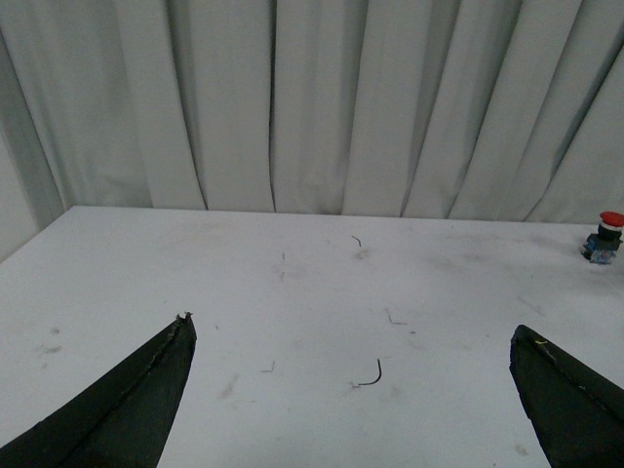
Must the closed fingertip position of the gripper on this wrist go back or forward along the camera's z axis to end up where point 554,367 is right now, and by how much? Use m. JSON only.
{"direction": "back", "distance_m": 0.019}

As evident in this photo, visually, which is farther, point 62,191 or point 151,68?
point 62,191

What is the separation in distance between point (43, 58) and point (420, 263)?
2.024 feet

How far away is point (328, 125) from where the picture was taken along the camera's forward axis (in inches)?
23.33

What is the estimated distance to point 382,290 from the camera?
526mm

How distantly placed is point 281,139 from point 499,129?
1.080ft

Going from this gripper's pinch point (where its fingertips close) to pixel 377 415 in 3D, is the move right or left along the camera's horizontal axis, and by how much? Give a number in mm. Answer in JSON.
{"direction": "right", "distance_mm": 52}

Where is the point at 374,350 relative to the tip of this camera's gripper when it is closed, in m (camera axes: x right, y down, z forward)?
(0.060, 0.102, 0.330)

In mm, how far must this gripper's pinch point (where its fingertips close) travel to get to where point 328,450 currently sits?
280

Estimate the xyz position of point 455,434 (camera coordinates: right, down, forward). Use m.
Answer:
(0.129, 0.176, 0.348)

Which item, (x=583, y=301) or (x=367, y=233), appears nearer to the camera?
(x=583, y=301)

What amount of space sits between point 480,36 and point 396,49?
11.5cm

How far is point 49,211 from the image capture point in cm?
65.1

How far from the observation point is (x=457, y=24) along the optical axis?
50.3cm

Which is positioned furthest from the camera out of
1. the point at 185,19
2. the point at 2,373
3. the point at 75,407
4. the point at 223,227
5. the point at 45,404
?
the point at 223,227

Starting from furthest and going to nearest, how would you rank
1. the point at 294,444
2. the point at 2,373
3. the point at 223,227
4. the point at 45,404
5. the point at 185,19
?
the point at 223,227 > the point at 185,19 > the point at 2,373 > the point at 45,404 > the point at 294,444

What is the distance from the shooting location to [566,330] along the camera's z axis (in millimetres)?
471

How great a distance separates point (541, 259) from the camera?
604 mm

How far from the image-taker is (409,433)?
0.348m

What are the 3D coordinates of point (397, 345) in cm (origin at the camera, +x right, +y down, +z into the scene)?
(9.6, 11.9, 43.9)

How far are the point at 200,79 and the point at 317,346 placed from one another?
40.4cm

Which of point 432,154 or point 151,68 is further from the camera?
point 432,154

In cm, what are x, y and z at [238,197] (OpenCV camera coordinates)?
(-12.9, -7.4, 67.8)

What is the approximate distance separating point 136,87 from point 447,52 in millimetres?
440

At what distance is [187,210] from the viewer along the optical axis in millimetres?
699

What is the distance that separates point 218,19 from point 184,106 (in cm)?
13.8

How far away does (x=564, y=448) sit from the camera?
0.082 m
